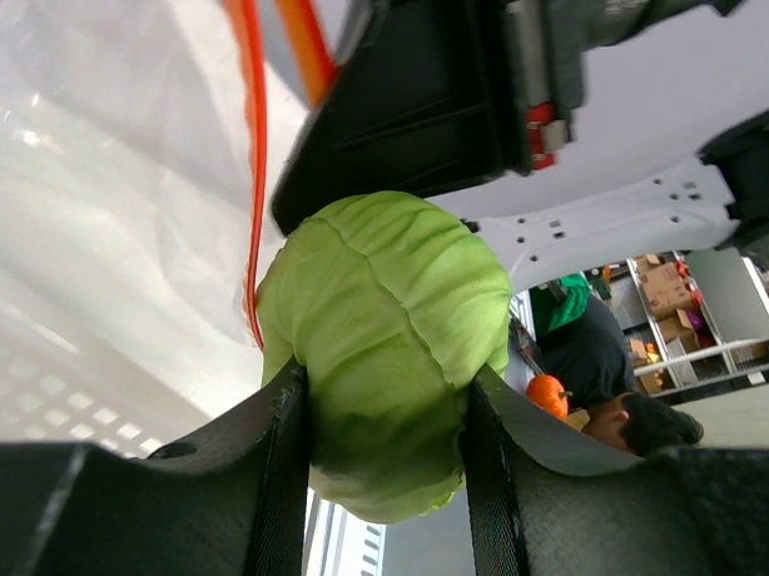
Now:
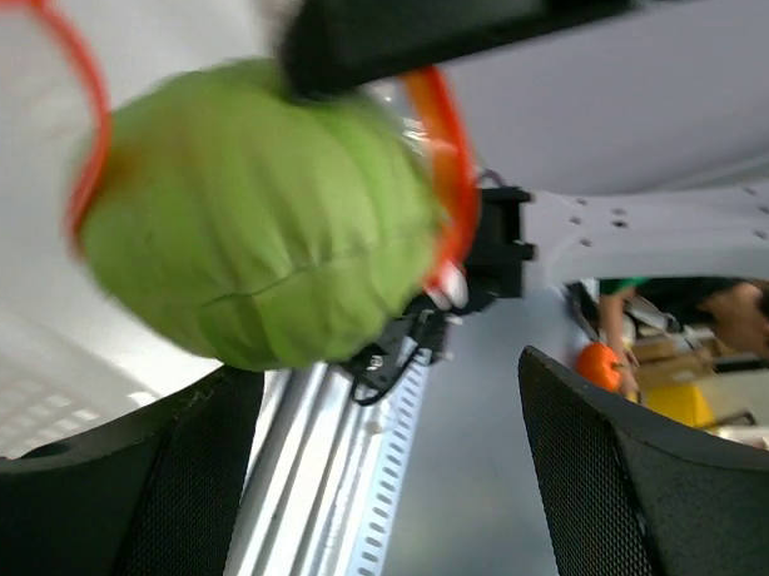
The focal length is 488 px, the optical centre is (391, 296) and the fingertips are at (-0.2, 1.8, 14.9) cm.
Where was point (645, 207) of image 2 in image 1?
[575, 214]
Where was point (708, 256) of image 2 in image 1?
[633, 246]
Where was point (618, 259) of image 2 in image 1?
[561, 265]
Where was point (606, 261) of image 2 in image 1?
[553, 268]
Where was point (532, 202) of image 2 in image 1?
[480, 230]
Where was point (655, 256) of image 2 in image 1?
[591, 256]
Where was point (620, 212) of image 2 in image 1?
[555, 223]
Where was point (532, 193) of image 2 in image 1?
[478, 222]
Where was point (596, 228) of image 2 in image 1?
[539, 243]
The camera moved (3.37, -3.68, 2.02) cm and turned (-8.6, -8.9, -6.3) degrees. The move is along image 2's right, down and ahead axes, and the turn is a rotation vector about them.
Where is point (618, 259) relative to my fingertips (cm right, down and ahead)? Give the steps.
In image 1: (561, 265)
Lens distortion: small
Corrected for the turn = (561, 265) rotated by (8.6, 8.9, 6.3) degrees = (663, 210)
Shift in y = 210 - 259 = -49 px
Pixels from centre = 210 - 296 = -86 px
Depth = (focal length × move down - pixels from centre × move ahead) / shift = (488 × (-3.68) - (-86) × 2.02) / (-49) = (-1795.84 - (-173.72)) / (-49) = -1622.12 / (-49) = 33.1 cm
Right of the camera ≈ 15.6 cm
Down from the camera ≈ -2.5 cm
From the fingertips = (right, down, depth) - fingertips = (15.6, -2.5, 33.1) - (-0.2, 1.8, 14.9) = (15.8, -4.3, 18.2) cm
Between the fingers? no
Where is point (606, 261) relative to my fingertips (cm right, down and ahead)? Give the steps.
In image 1: (553, 268)
Lens distortion: small
Corrected for the turn = (553, 268) rotated by (8.6, 8.9, 6.3) degrees = (653, 213)
Shift in y = 213 - 261 = -48 px
Pixels from centre = 213 - 296 = -83 px
Depth = (focal length × move down - pixels from centre × move ahead) / shift = (488 × (-3.68) - (-83) × 2.02) / (-48) = (-1795.84 - (-167.66)) / (-48) = -1628.18 / (-48) = 33.9 cm
Right of the camera ≈ 15.2 cm
Down from the camera ≈ -2.5 cm
From the fingertips = (right, down, depth) - fingertips = (15.2, -2.5, 33.9) - (-0.2, 1.8, 14.9) = (15.4, -4.3, 19.0) cm
Between the fingers? no
